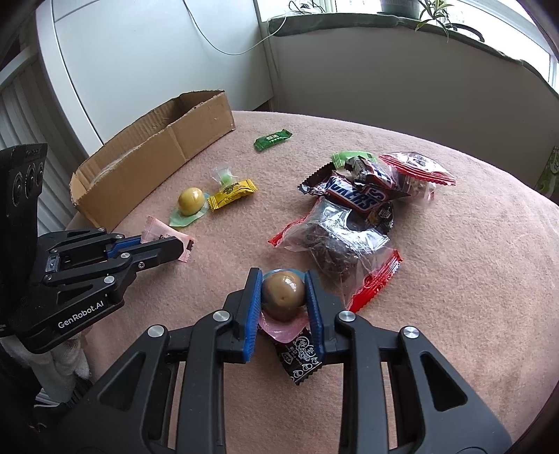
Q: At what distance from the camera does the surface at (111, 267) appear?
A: Somewhere near 9.8 cm.
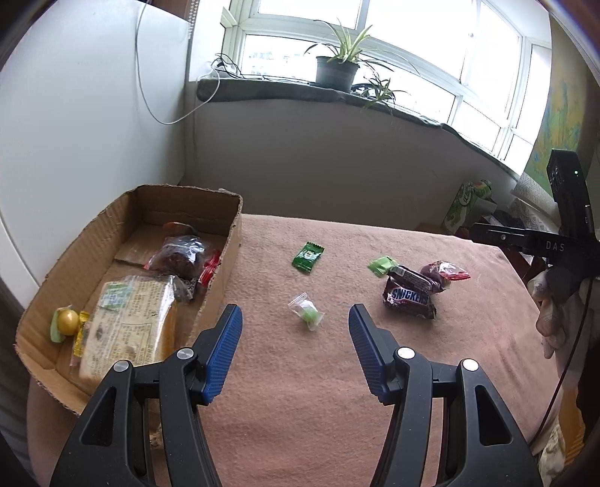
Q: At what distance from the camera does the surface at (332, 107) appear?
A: Somewhere near 59.1 cm.
